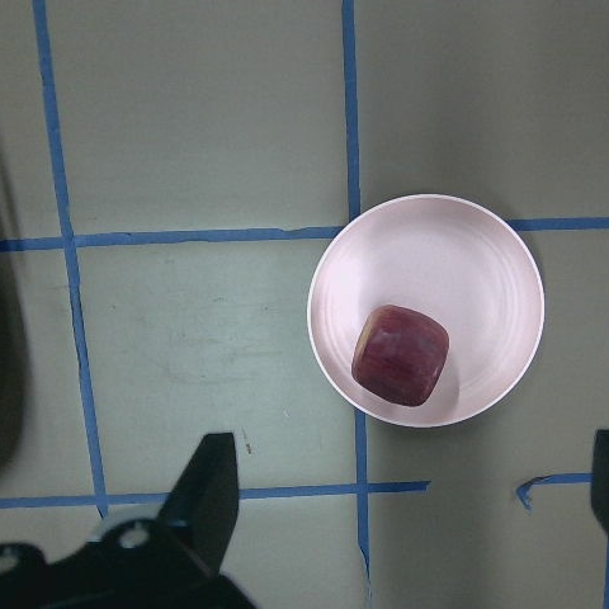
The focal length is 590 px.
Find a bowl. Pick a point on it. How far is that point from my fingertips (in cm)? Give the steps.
Where the fingertips would meet: pixel (413, 446), depth ~ 15.9 cm
Bowl: pixel (432, 254), depth ~ 50.6 cm
Ahead = object depth - fingertip depth = 50.6 - 15.9 = 34.7 cm
Right of the fingertips ~ 4.1 cm
Down from the fingertips ~ -7.9 cm
Total distance = sqrt(ahead**2 + right**2 + down**2) = sqrt(34.7**2 + 4.1**2 + (-7.9)**2) = 35.8 cm
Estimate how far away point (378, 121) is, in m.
0.484
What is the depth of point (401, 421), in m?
0.506
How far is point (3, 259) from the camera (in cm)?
49.4
